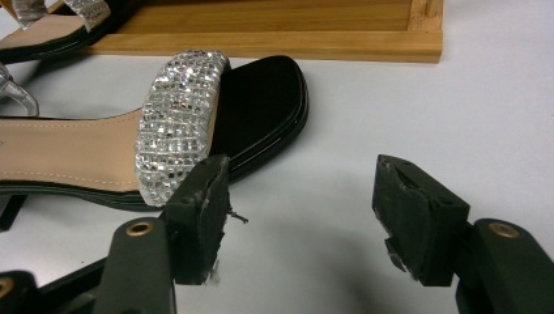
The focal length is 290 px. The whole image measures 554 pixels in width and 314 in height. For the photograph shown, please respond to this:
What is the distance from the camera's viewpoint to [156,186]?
0.13 m

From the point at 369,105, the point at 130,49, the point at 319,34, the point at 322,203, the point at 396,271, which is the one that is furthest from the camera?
the point at 130,49

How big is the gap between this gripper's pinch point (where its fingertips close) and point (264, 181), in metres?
0.04

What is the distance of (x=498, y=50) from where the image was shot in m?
0.17

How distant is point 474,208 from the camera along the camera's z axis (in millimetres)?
120

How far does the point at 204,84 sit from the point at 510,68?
0.552 feet

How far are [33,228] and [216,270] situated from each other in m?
0.12

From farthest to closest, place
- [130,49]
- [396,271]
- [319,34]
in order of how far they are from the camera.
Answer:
[130,49]
[319,34]
[396,271]

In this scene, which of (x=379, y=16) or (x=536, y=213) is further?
(x=379, y=16)

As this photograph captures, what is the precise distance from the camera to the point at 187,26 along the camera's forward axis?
0.26m

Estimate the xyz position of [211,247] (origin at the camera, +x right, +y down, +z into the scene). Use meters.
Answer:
(-0.018, 0.024, 0.076)

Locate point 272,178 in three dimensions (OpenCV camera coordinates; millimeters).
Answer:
(-2, 12, 151)

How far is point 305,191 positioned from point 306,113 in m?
0.04

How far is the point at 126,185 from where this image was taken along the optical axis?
141 millimetres

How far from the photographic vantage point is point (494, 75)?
0.519 feet

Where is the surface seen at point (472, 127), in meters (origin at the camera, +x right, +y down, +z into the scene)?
(0.099, -0.015, 0.142)

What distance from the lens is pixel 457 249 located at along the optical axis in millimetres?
67

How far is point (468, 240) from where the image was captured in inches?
2.60

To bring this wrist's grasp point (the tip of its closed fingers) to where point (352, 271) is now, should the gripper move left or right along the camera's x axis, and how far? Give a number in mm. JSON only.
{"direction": "right", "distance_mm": 22}

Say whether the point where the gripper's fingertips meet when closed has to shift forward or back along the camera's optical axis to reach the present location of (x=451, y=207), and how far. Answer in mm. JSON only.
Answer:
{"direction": "back", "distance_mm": 47}

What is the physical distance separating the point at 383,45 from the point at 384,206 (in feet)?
0.42

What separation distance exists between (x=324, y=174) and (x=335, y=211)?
0.02 meters

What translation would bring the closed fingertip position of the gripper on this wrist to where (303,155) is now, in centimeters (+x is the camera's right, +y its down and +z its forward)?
(0.6, -0.7, 4.3)

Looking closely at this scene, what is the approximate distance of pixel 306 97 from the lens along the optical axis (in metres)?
0.16

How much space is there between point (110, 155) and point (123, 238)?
0.356 feet

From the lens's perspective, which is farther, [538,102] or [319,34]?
[319,34]

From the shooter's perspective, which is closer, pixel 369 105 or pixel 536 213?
pixel 536 213
